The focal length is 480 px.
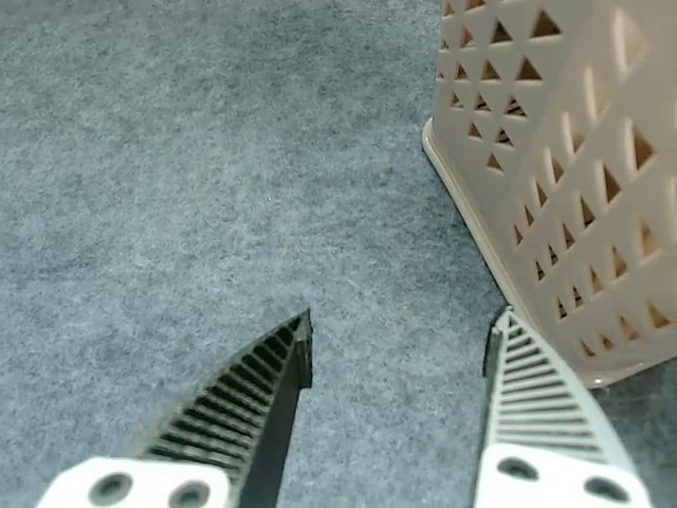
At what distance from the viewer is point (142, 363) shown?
0.210 m

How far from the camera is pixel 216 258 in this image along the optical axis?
0.740 ft

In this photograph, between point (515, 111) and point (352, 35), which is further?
point (352, 35)

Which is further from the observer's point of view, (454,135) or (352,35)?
(352,35)

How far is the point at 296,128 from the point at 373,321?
0.110m

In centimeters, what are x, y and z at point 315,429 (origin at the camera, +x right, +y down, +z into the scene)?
(-0.9, 7.0, 19.2)

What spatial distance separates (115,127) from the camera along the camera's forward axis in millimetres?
262

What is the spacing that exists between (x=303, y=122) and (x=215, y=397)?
7.24 inches

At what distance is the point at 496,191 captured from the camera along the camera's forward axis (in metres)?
0.178

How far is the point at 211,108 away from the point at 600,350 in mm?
216

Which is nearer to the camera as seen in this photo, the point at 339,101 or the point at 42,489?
the point at 42,489

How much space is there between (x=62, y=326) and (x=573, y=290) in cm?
21.3

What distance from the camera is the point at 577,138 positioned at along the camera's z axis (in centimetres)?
12.0

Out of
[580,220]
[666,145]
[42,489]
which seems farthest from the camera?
[42,489]

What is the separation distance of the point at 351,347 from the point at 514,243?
0.257 feet

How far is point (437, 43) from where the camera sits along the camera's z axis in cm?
26.1

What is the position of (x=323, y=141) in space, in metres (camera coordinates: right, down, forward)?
(-0.008, -0.058, 0.245)

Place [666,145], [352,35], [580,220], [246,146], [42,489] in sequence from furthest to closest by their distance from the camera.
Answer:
1. [352,35]
2. [246,146]
3. [42,489]
4. [580,220]
5. [666,145]

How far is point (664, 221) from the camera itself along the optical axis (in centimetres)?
10.0

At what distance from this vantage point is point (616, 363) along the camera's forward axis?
145 mm

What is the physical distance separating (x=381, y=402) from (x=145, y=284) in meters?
0.121

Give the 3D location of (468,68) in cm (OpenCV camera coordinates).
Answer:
(4.4, -6.3, 16.3)

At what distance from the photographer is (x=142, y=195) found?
9.59 inches
